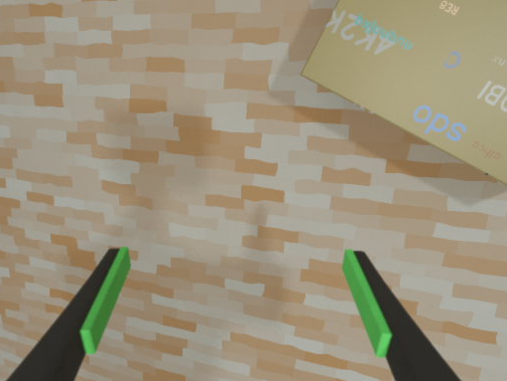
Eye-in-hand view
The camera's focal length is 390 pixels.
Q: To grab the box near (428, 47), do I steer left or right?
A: right
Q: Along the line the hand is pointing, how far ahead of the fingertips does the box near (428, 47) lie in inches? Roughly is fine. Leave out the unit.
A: 3
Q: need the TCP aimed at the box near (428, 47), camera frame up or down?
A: up
